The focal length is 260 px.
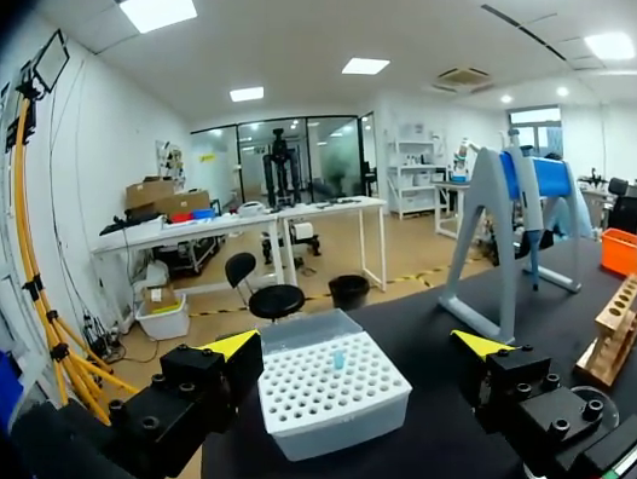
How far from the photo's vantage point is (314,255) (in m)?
3.11

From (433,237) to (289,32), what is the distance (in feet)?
10.49

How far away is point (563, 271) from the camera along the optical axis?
1.340ft

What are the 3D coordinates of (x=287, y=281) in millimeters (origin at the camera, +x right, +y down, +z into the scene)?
(-307, 400, 2449)

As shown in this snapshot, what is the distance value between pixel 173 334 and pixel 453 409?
6.272 ft

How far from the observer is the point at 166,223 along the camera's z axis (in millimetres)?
1717

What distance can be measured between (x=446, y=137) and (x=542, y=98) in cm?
236.6

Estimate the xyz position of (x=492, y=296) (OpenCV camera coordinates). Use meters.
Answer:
(0.329, 0.112, 0.400)

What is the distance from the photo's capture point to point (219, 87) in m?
3.52

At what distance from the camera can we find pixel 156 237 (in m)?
1.47

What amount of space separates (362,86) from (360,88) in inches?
5.05

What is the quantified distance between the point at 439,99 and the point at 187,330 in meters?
5.62

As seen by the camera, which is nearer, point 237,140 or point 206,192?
point 206,192

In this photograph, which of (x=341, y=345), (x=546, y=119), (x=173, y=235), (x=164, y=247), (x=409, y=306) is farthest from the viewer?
(x=546, y=119)

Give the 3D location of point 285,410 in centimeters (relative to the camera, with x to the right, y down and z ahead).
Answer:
(-3.2, 14.0, 17.7)

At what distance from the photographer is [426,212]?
4685 mm

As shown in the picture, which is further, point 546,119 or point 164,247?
point 546,119

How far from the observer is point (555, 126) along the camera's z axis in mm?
3227

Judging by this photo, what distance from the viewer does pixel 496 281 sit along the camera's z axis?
45.1 cm

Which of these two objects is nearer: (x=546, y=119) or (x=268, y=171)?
(x=268, y=171)

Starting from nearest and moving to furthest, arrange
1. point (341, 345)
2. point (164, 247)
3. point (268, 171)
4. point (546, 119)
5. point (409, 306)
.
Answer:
point (341, 345) → point (409, 306) → point (164, 247) → point (268, 171) → point (546, 119)

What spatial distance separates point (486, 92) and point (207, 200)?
17.068 feet

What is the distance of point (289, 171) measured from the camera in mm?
3164
